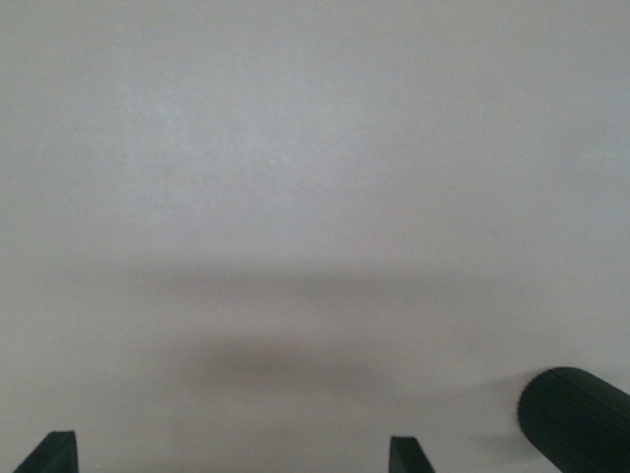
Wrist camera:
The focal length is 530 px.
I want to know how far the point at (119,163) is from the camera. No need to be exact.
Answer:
The camera depth at the point at (119,163) is 494 mm.
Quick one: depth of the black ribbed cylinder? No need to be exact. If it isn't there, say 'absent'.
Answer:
Relative to the camera, the black ribbed cylinder sits at a depth of 436 mm.
